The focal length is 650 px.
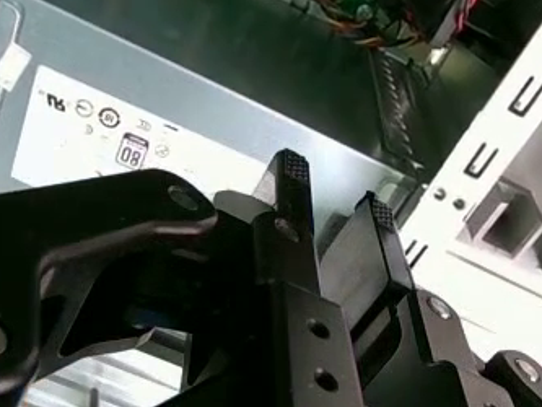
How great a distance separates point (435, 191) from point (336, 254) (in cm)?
5.3

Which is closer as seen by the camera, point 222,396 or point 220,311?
point 222,396

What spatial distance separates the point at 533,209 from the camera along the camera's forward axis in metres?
0.352

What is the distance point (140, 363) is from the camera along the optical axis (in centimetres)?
47.2

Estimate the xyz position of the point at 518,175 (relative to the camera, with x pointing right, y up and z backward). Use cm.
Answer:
(14.4, 1.6, -37.2)

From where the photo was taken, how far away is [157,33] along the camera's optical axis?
0.698 ft

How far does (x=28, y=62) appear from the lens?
20.2cm

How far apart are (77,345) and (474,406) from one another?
0.199 ft

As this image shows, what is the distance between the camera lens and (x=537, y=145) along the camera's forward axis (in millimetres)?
363

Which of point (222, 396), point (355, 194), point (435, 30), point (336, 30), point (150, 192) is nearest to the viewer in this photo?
point (222, 396)

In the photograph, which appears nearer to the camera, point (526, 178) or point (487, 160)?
point (487, 160)

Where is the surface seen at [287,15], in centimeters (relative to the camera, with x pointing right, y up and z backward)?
(0.8, 8.7, -30.5)

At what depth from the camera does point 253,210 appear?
0.423 feet

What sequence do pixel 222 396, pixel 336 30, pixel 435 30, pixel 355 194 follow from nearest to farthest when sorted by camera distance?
pixel 222 396 < pixel 435 30 < pixel 355 194 < pixel 336 30

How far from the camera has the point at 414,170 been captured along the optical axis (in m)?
0.215

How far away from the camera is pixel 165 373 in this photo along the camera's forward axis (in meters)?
0.473

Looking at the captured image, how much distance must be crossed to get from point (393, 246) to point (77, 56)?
0.116 metres

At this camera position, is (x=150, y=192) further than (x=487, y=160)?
No

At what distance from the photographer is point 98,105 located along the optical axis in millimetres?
206

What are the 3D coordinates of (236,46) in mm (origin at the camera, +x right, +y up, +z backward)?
(-12, 56, -237)

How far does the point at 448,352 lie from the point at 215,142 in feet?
0.394

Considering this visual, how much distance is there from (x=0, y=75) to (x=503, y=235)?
273mm
